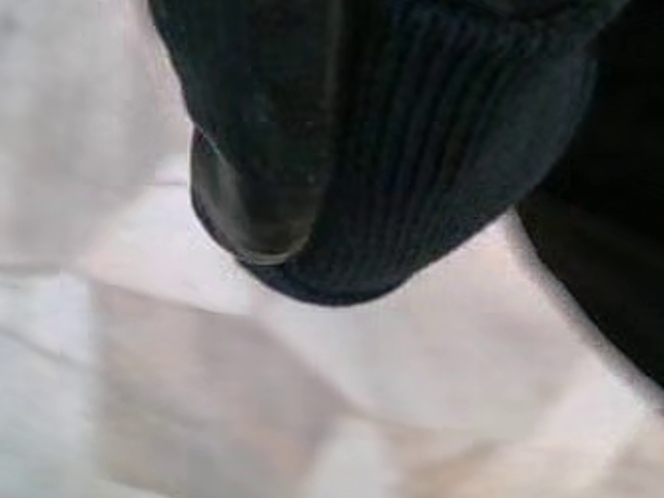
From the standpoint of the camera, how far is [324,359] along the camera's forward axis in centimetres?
83.7

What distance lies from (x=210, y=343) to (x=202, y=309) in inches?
1.56

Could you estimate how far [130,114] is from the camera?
0.73 m

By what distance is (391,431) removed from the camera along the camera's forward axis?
0.88 meters

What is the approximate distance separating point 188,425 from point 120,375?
9.3 centimetres

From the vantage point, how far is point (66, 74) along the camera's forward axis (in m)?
0.71

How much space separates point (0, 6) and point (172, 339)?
1.151ft

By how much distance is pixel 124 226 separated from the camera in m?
0.78

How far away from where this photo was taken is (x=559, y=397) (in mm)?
870

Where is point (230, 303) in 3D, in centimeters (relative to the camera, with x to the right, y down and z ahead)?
(-10.3, 5.6, 80.9)

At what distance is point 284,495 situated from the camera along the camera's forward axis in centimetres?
90.7

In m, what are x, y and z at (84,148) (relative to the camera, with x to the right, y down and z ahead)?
(-0.229, -0.093, 0.742)

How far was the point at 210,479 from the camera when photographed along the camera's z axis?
2.929ft

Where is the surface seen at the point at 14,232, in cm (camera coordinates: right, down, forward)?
(-31.0, -1.6, 77.6)

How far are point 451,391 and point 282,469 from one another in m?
0.21

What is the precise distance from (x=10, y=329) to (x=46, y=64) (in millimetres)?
280

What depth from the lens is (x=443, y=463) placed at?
898 millimetres
